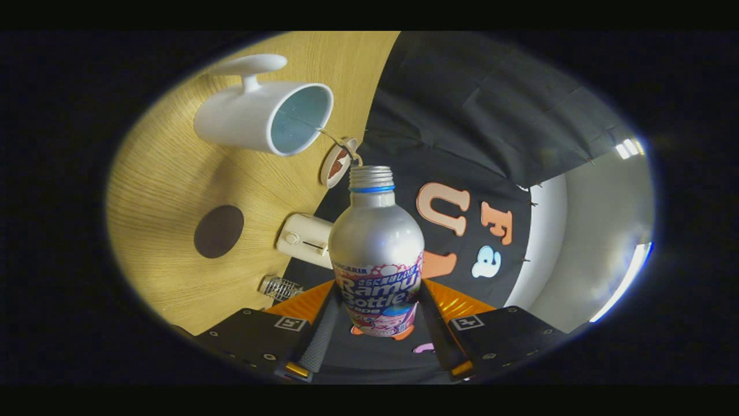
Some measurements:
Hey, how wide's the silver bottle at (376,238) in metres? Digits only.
0.059

